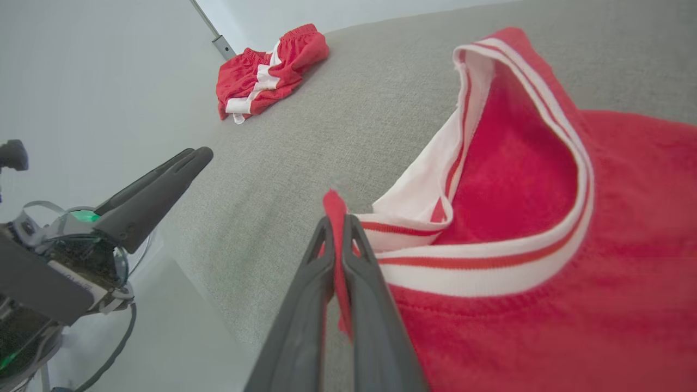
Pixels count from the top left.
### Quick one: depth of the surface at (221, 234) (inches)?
approximately 11.4 inches

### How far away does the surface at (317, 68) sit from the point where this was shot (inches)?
approximately 15.4 inches

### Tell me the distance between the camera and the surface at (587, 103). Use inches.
approximately 6.3 inches

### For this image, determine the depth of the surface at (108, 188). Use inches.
approximately 33.1 inches

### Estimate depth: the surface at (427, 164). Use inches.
approximately 6.2 inches

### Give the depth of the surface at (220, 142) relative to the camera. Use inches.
approximately 16.3 inches

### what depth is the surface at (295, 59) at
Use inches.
approximately 14.1 inches

